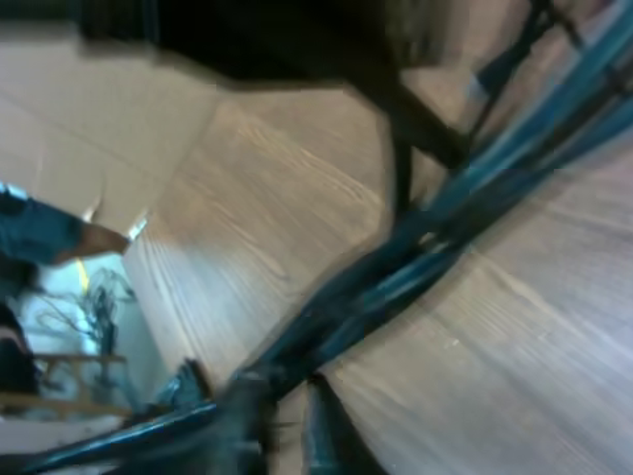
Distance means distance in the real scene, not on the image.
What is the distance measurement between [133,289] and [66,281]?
2584 mm

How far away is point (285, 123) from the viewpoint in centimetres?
74.3

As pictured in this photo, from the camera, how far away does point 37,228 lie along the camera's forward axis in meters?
1.786

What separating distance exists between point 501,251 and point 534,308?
64mm

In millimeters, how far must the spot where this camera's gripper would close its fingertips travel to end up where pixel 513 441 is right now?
356

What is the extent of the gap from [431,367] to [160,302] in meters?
0.538

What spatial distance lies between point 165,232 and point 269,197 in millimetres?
295

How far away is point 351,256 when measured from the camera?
1.803ft

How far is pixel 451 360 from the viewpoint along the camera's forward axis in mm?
428

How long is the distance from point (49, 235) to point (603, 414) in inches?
81.42

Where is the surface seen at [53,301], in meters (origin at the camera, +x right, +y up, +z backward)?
(-1.857, -0.451, -2.920)

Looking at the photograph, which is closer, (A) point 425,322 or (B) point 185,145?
(A) point 425,322

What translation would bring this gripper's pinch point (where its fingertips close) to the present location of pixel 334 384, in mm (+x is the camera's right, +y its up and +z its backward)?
(25, -137, -405)

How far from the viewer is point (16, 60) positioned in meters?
0.684

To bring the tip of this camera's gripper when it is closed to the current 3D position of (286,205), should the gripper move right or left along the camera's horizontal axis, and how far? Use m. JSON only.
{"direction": "left", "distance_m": 0.042}

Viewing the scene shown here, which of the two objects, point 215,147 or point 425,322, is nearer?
point 425,322

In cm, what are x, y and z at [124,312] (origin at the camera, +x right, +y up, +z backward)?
(-116.1, -45.0, -253.1)

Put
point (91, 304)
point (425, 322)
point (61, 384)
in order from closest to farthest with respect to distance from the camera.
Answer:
point (425, 322) → point (61, 384) → point (91, 304)

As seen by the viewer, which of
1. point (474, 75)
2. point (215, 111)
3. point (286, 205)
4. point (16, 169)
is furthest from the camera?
point (215, 111)

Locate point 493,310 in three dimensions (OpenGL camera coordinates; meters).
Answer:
(0.171, -0.071, -0.420)

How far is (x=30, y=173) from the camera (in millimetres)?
774

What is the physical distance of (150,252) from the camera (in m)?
0.876

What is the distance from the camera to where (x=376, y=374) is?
0.473 meters

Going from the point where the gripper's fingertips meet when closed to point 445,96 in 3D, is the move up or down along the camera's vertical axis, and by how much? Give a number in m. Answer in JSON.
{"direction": "up", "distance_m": 0.213}

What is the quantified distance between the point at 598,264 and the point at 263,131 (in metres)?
0.567

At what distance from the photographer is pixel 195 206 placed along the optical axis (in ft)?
2.724

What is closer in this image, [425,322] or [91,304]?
[425,322]
